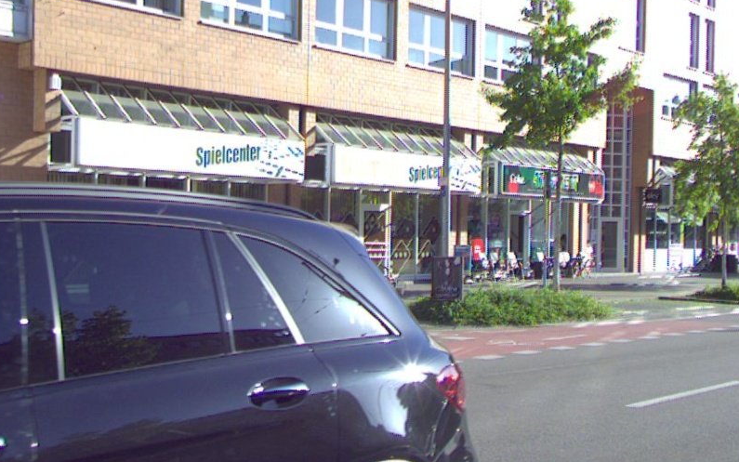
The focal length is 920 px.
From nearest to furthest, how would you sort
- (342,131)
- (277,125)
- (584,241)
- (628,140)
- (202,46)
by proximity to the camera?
(202,46) → (277,125) → (342,131) → (584,241) → (628,140)

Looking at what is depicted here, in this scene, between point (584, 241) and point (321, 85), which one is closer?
point (321, 85)

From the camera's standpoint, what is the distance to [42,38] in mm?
18108

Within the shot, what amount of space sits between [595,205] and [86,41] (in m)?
24.7

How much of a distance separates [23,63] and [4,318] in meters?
17.3

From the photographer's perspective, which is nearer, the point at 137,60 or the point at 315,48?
the point at 137,60

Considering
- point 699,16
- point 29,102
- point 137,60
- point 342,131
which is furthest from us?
point 699,16

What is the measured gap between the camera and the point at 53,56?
60.0 feet

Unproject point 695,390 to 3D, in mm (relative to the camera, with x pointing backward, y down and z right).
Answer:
(-10128, 1574, 3263)

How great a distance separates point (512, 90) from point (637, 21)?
20917mm

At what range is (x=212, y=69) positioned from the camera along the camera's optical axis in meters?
21.6

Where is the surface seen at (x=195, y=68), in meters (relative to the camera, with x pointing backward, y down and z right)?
(-21.17, -3.65, -4.06)

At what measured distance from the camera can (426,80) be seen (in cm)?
2780

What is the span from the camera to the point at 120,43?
769 inches

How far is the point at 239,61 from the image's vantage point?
2223 cm

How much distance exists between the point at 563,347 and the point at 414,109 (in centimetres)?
1423

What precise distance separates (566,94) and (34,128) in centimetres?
1129

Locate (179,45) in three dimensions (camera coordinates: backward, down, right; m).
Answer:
(-20.81, -4.11, -4.36)

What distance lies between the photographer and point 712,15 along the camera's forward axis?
143 ft

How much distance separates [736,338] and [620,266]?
2359 cm

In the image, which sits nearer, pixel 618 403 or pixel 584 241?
pixel 618 403

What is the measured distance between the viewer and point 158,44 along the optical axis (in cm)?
2036

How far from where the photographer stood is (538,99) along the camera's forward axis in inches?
895
